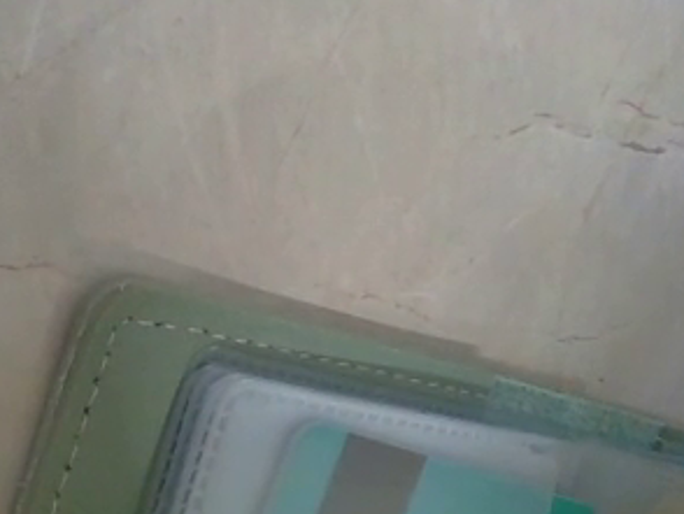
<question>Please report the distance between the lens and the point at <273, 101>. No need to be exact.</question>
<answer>By my estimate, the point at <273, 101> is 9 cm from the camera.</answer>
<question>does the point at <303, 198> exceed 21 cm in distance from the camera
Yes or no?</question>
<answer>no</answer>
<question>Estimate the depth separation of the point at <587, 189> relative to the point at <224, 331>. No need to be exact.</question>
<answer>The depth of the point at <587, 189> exceeds that of the point at <224, 331> by 3 cm.</answer>
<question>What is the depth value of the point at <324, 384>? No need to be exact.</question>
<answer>Along the camera's viewing axis, the point at <324, 384> is 10 cm out.</answer>
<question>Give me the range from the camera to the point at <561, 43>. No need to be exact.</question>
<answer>The point at <561, 43> sits 12 cm from the camera.</answer>
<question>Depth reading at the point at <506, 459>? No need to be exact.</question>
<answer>The camera's distance to the point at <506, 459> comes out to 12 cm.</answer>
